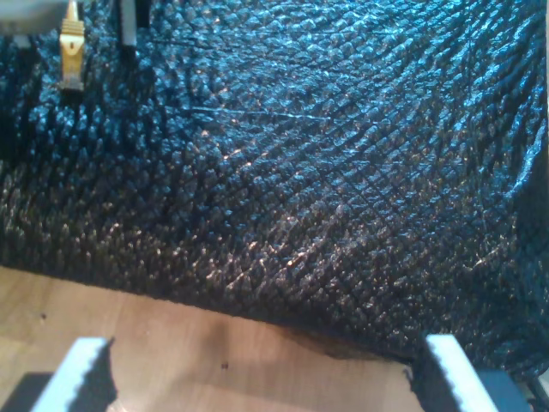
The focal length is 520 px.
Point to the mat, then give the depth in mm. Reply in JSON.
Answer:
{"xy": [342, 172], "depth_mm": 267}

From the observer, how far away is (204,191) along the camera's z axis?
25.3 centimetres

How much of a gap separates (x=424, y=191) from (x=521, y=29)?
0.148m

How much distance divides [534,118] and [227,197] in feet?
0.625

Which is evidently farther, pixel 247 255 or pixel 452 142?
pixel 452 142

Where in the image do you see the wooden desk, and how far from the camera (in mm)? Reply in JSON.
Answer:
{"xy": [171, 344], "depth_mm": 324}

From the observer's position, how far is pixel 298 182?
261 mm

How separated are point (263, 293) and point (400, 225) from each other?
0.075 metres

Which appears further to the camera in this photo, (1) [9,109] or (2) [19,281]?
(2) [19,281]

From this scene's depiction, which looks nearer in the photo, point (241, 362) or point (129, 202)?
point (129, 202)

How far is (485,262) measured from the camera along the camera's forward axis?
25.6 centimetres

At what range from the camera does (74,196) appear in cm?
24.6

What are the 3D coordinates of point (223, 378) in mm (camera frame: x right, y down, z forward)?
(-32, 103, 320)

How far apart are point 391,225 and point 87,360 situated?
17.4 centimetres

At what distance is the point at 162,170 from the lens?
25.5cm

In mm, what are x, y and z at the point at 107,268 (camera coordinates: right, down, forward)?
(-78, 27, 243)

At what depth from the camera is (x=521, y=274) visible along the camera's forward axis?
10.20 inches

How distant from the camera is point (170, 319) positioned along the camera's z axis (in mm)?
329

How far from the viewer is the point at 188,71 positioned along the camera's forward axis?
28.4 cm

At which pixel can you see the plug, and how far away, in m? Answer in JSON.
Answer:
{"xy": [71, 47], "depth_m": 0.273}
